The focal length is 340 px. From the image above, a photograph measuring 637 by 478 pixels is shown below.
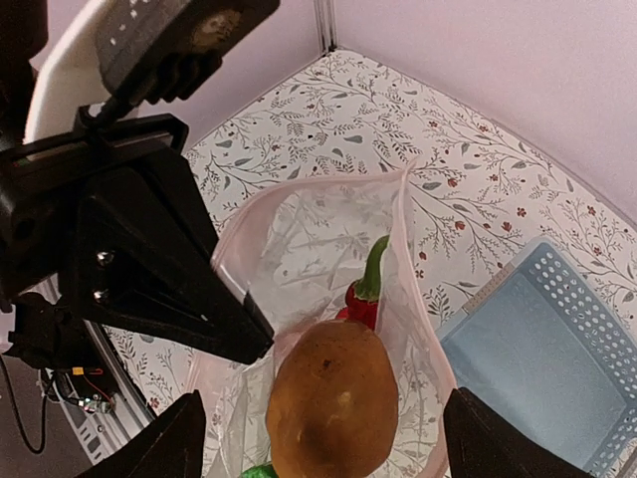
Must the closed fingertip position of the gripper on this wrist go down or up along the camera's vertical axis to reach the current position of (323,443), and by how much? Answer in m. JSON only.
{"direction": "down", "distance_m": 0.024}

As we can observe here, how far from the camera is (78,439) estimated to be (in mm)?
346

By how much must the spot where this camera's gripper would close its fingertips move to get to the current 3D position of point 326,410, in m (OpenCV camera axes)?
(0.001, 0.012, 0.021)

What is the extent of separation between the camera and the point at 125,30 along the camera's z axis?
0.06 m

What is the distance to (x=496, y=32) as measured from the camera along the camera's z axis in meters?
0.42

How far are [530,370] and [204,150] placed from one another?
60.8cm

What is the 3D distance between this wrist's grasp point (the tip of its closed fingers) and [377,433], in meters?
0.04

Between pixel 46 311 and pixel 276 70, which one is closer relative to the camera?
pixel 46 311

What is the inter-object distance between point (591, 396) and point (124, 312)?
0.51m

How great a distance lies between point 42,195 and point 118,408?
43.5cm

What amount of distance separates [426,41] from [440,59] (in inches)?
1.67

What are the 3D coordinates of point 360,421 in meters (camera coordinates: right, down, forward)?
(0.015, 0.069, 0.114)

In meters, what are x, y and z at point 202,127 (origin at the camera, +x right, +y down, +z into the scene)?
(-0.235, -0.218, 0.630)

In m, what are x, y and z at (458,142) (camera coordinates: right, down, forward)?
(0.231, -0.157, 0.519)

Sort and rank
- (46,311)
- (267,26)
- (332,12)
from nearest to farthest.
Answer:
(46,311)
(267,26)
(332,12)

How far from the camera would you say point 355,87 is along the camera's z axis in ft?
2.00

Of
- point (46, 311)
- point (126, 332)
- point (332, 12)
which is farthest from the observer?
point (332, 12)

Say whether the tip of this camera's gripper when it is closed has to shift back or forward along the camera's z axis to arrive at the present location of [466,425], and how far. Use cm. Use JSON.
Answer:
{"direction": "back", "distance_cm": 1.7}

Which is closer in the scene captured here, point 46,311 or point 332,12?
point 46,311

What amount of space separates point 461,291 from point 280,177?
312 millimetres

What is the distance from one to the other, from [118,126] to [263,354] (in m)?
0.10

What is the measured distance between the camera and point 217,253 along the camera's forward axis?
0.357ft

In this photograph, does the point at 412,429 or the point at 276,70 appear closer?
the point at 412,429

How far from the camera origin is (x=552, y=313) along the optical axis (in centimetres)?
37.0

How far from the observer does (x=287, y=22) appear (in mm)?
608

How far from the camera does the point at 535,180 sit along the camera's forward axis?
47.1 centimetres

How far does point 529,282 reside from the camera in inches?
15.52
